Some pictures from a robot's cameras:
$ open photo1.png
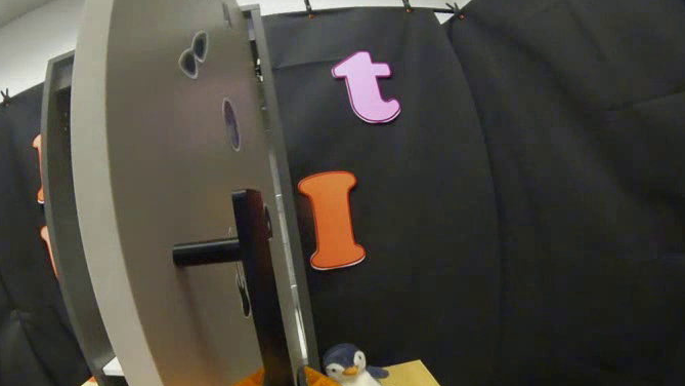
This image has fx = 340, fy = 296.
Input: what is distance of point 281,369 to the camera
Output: Somewhere near 10.1 centimetres.
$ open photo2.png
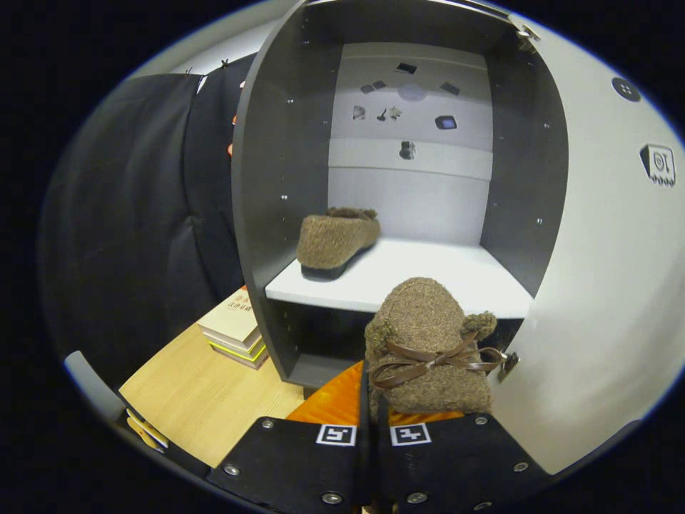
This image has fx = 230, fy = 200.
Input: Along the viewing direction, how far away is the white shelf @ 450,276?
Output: Close to 30.0 centimetres.
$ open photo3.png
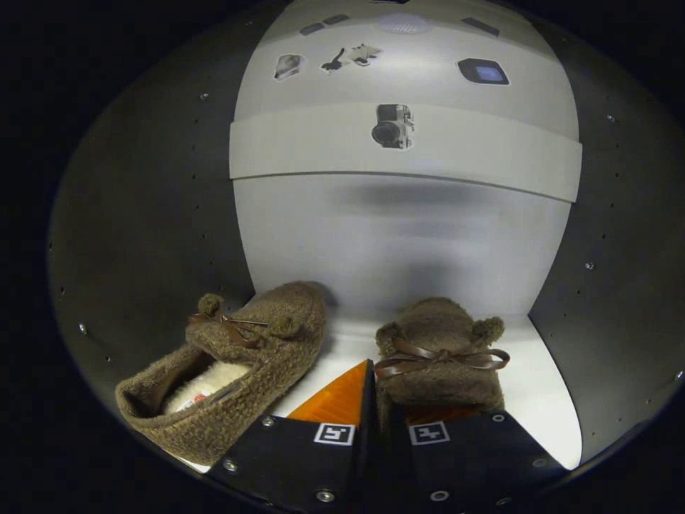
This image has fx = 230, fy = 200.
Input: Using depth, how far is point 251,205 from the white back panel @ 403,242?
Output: Roughly 15.0 centimetres in a straight line.
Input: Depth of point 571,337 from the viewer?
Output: 11.8 centimetres, roughly.
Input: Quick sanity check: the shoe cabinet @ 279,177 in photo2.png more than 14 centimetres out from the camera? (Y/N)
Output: Y
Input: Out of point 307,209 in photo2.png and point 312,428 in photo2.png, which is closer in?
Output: Point 312,428 in photo2.png is closest.
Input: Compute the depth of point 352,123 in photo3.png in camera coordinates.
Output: 15.8 centimetres from the camera.
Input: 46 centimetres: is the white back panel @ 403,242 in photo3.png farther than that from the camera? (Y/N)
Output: N
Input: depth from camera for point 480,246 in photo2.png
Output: 43.6 centimetres, roughly.
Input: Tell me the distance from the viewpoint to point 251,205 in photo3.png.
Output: The camera is 21.3 centimetres from point 251,205 in photo3.png.
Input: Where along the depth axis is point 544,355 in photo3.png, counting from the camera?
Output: Roughly 14.5 centimetres.
